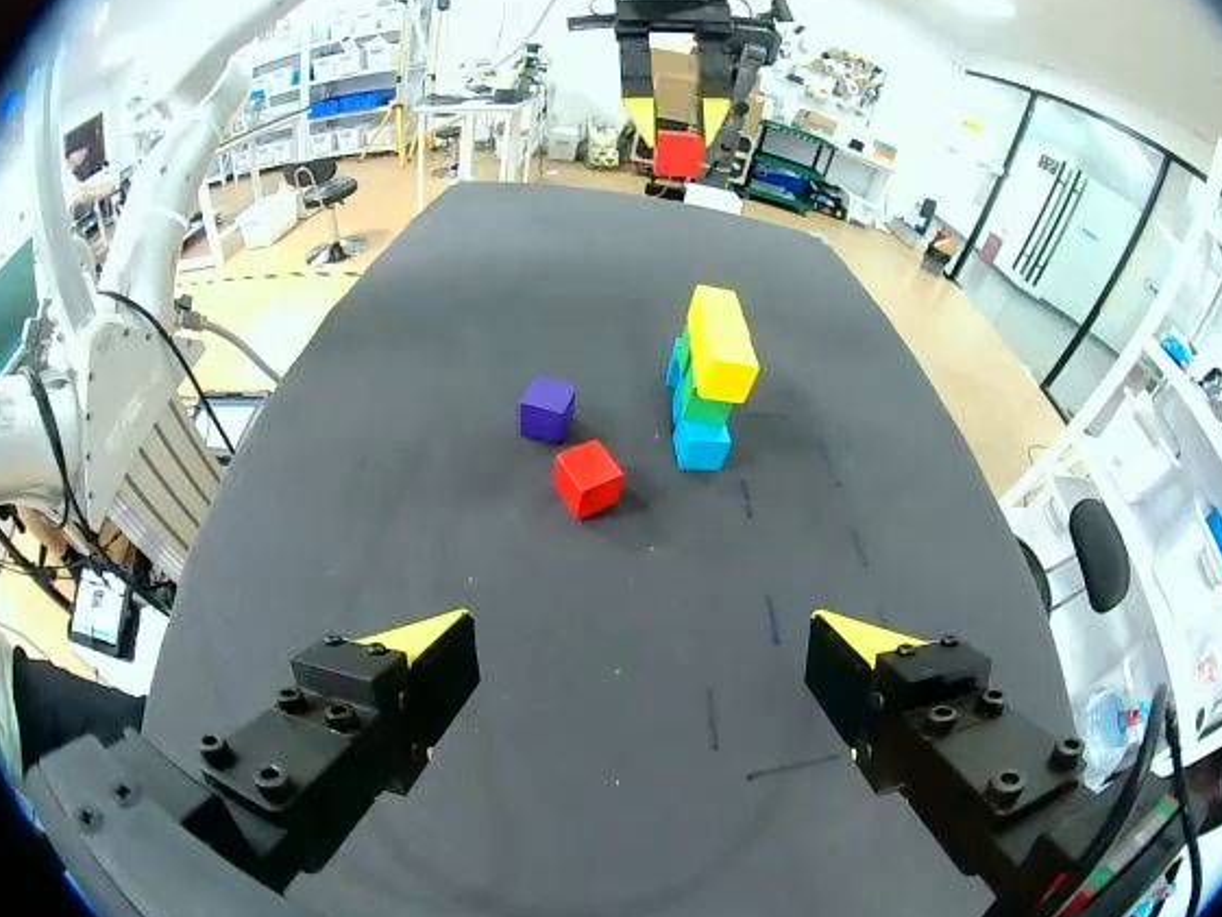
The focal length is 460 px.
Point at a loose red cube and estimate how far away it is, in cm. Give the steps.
Position in the image: (587, 478)
Opposite edges: (569, 446), (607, 510)
Span in pixels = sqrt((607 - 569)**2 + (510 - 446)**2) = 74 px
Physical span ~ 4.4 cm
Distance from the camera = focal length * physical span / span in pixels = 460 * 4.4 / 74 = 27.4 cm
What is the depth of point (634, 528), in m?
0.280
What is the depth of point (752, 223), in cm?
72.5
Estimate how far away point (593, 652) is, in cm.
22.4
